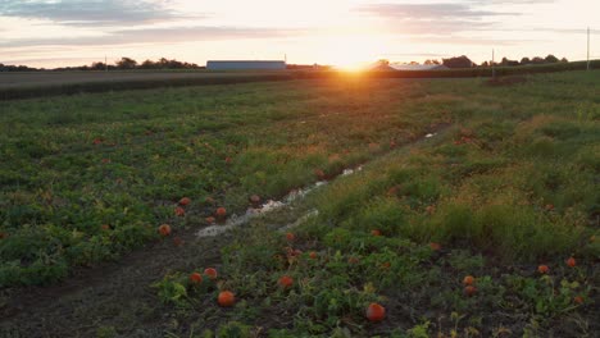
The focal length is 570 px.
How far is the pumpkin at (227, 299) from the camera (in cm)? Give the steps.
Edges: (217, 298), (235, 298)
Actual span ≈ 17.2 cm
Span in pixels = 235 − 217 = 18 px
Depth = focal length × actual span / span in pixels = 570 × 17.2 / 18 = 544.7 cm
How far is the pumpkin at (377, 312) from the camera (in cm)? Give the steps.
Edges: (366, 312), (385, 312)
Actual span ≈ 16.7 cm
Span in pixels = 385 − 366 = 19 px
Depth = focal length × actual span / span in pixels = 570 × 16.7 / 19 = 501.0 cm
